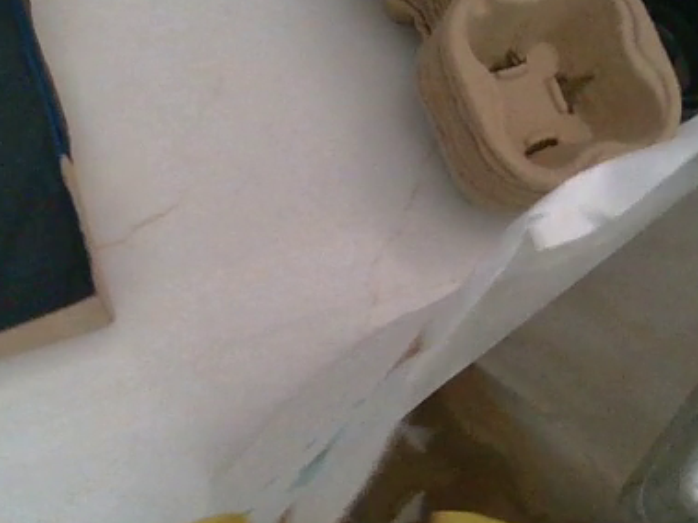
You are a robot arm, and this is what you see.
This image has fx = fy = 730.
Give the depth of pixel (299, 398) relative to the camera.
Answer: The depth is 13.1 in.
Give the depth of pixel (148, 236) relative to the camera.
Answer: The depth is 13.6 in.
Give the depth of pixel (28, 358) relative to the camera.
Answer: The depth is 12.5 in.
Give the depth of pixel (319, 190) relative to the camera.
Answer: The depth is 14.6 in.
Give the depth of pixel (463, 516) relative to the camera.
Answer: The depth is 3.5 in.
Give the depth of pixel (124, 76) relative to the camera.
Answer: The depth is 14.3 in.
